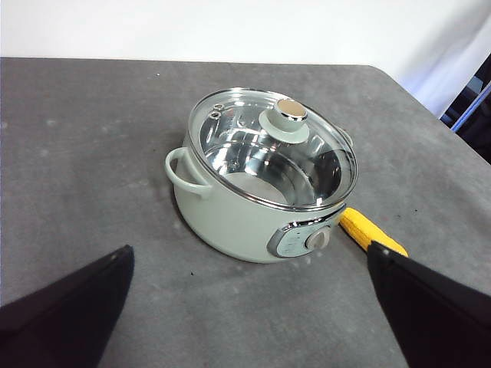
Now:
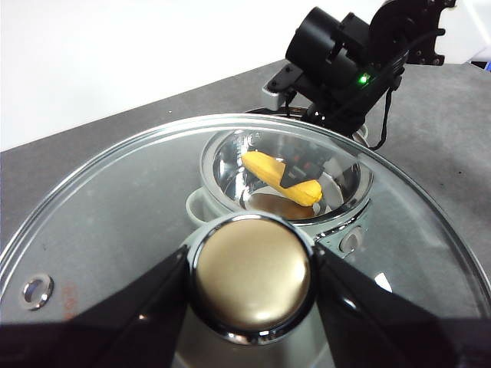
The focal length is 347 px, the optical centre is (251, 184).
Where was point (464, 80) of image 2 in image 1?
[433, 133]
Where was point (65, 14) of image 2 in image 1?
out of view
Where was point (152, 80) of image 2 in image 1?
[148, 37]
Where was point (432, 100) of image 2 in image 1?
[403, 142]
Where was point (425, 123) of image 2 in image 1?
[394, 159]
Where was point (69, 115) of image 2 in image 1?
[50, 42]
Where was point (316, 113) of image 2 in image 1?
hidden
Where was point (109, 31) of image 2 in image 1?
out of view
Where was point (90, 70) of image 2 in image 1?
[89, 3]
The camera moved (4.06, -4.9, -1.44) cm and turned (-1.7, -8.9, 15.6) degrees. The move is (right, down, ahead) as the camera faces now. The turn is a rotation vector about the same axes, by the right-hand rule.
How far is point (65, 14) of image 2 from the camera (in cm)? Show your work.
Same point in image 1: out of view, so can't triangulate
Depth: about 62.3 cm
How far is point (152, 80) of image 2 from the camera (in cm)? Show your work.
Same point in image 1: (148, 37)
Lens distortion: small
With the camera's turn undone = (148, 37) rotated by (1.7, 8.9, -15.6) degrees = (168, 56)
Shift in y = 56 - 80 = -24 px
Pixels from centre = 56 - 184 = -128 px
Depth = (focal length * move down - pixels from centre * move ahead) / shift = (347 * (-4.9) - (-128) * (-1.44)) / (-24) = (-1700.3 - 184.32) / (-24) = -1884.62 / (-24) = 78.5 cm
